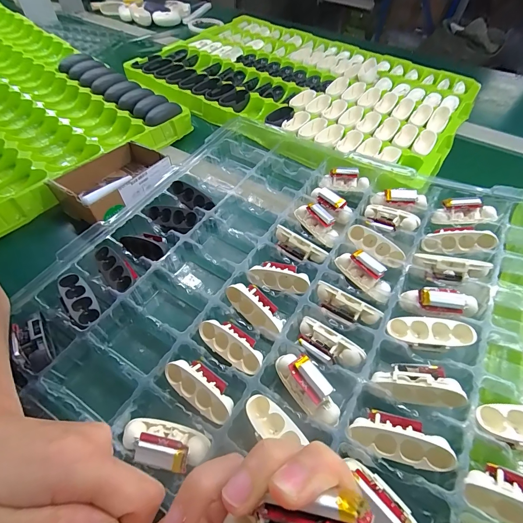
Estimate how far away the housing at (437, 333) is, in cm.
25.5
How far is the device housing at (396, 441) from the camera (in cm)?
20.9
